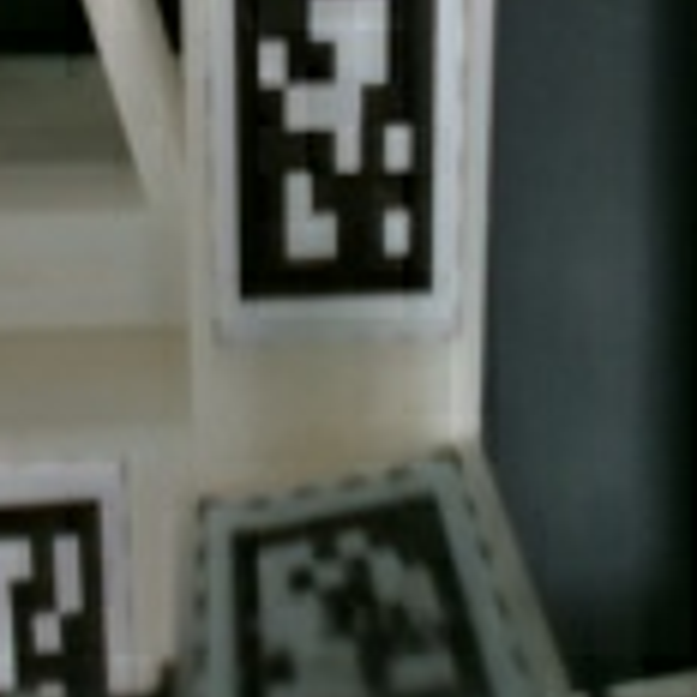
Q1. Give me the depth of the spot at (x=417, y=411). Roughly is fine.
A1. 10 centimeters.

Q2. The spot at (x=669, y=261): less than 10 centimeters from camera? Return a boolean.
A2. False

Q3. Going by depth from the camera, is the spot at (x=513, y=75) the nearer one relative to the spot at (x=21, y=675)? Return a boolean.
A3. False

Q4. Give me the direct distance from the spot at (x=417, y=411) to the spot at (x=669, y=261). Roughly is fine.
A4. 13 centimeters.

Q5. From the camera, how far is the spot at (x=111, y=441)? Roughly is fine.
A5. 10 centimeters.

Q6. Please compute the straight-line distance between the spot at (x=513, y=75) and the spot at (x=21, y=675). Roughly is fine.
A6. 13 centimeters.

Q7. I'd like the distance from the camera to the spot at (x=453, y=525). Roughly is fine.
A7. 8 centimeters.

